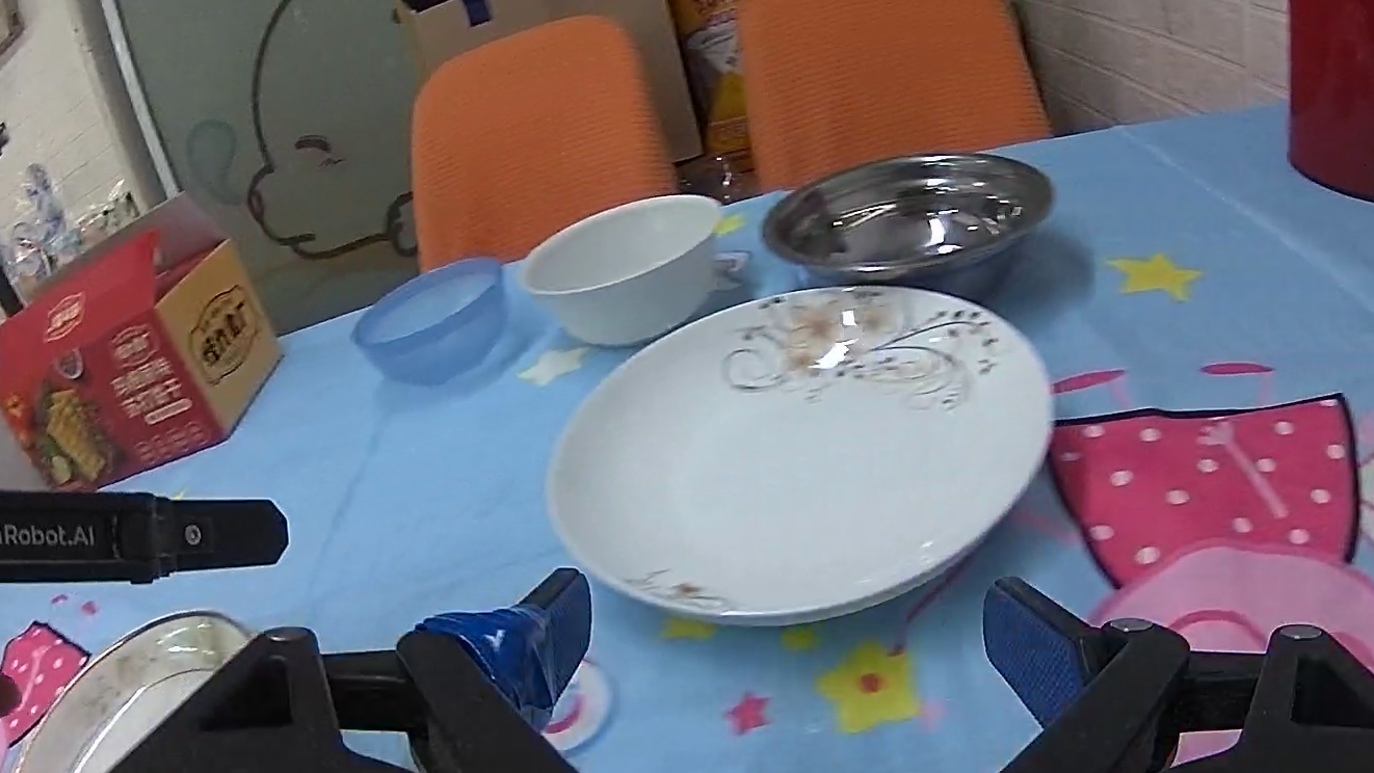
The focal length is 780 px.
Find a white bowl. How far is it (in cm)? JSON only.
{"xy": [602, 261], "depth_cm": 43.6}
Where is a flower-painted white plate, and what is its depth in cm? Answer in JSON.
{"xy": [793, 457], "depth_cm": 28.9}
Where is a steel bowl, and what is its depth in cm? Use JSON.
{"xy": [943, 223], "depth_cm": 38.7}
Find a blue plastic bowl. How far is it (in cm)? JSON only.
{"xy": [429, 331], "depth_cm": 37.1}
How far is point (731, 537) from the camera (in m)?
0.26
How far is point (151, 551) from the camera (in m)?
0.11
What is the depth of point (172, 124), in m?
1.22
